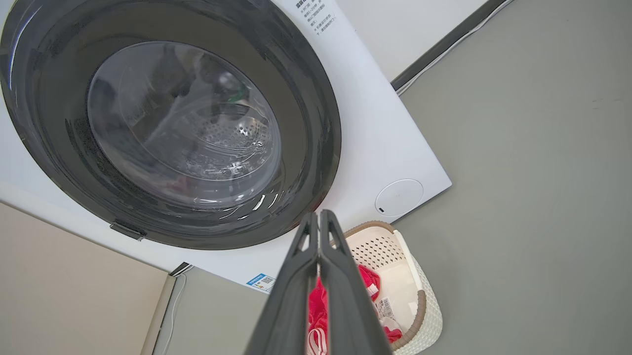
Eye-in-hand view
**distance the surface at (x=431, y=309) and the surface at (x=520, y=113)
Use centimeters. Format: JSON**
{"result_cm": 48.2}

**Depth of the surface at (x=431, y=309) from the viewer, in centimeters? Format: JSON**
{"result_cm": 34.8}

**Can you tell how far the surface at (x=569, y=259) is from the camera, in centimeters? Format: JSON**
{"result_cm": 35.5}

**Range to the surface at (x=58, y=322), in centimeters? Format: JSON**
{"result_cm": 85.5}

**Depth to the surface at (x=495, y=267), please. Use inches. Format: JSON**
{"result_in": 16.5}

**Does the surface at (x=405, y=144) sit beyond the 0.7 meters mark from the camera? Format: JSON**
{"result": false}

